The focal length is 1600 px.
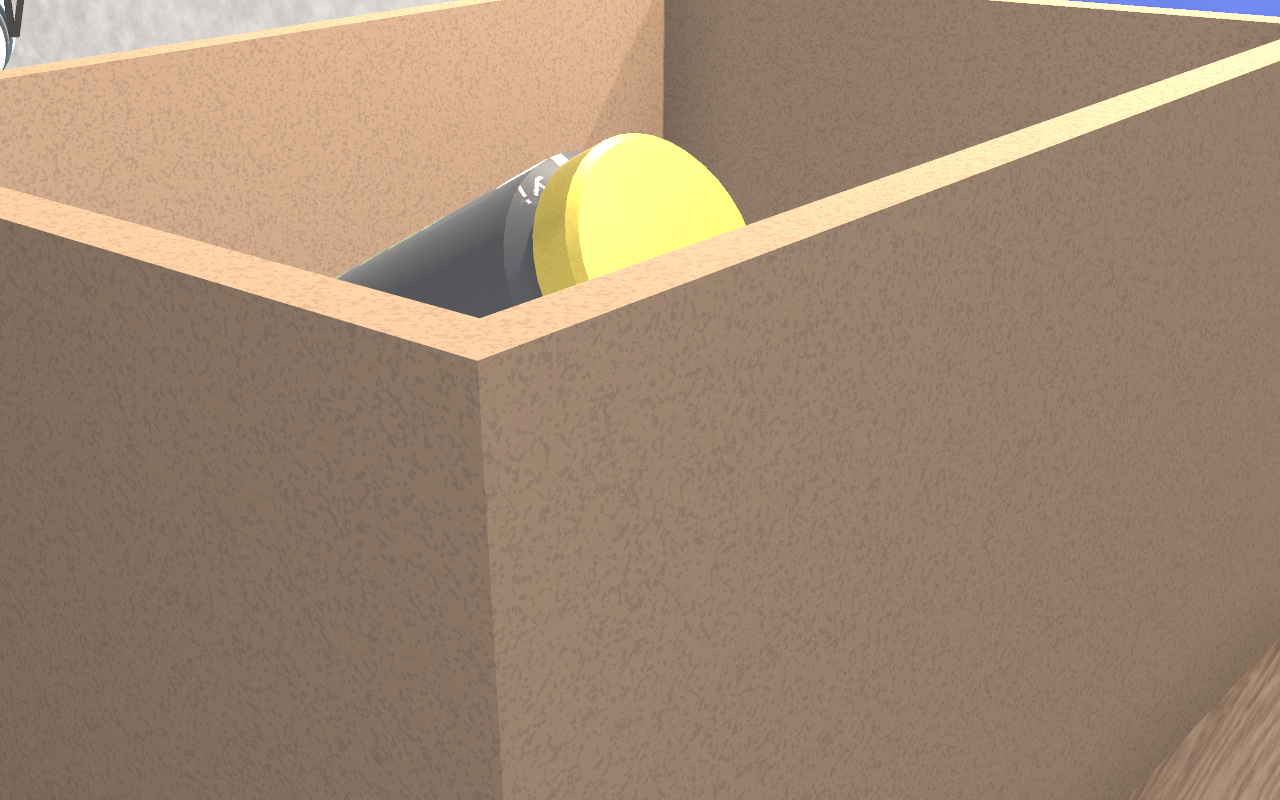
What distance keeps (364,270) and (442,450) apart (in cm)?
16.8

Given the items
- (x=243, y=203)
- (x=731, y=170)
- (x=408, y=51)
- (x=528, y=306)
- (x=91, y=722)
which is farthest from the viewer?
(x=731, y=170)

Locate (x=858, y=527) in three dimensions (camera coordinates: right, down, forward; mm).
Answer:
(45, 26, 331)

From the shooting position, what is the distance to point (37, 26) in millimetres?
4809

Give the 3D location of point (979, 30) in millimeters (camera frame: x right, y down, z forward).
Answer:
(125, -136, 592)

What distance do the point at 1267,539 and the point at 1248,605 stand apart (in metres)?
0.024

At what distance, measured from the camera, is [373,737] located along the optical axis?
0.282 metres

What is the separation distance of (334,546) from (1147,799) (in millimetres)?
323

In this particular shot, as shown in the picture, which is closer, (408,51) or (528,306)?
(528,306)

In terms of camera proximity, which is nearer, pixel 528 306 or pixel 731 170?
pixel 528 306

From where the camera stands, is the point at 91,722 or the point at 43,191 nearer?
the point at 91,722

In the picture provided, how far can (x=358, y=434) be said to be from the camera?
0.258 meters

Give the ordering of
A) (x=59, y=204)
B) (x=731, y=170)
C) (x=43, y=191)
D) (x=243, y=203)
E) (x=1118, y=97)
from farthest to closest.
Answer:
1. (x=731, y=170)
2. (x=243, y=203)
3. (x=43, y=191)
4. (x=1118, y=97)
5. (x=59, y=204)

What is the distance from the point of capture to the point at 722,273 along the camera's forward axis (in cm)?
27.5

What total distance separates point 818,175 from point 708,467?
39.2 centimetres

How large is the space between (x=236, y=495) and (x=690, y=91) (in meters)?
0.438

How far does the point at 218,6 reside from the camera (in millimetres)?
4303

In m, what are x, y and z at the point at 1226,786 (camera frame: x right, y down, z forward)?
(0.184, 0.121, 0.503)

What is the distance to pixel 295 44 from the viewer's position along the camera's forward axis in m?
0.544

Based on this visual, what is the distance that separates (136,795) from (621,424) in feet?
0.532

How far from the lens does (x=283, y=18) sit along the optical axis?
4.168m

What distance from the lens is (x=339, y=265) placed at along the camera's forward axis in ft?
1.904

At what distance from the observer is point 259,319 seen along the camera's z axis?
0.267m
